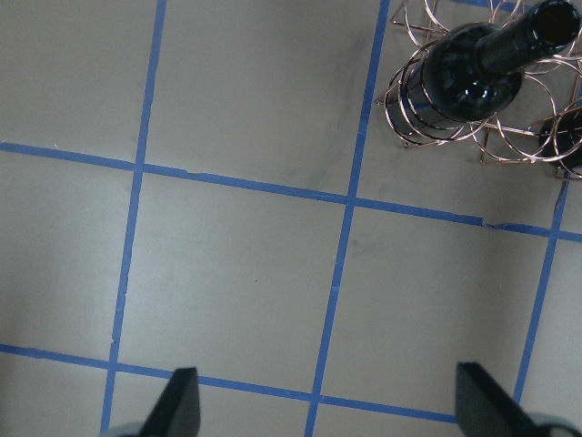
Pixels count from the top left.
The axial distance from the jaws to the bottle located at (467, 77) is 6 inches.
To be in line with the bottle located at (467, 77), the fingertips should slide 4 inches to the right.
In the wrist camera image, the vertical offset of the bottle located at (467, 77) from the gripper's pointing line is 6 inches up.
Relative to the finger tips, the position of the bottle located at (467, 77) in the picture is higher.
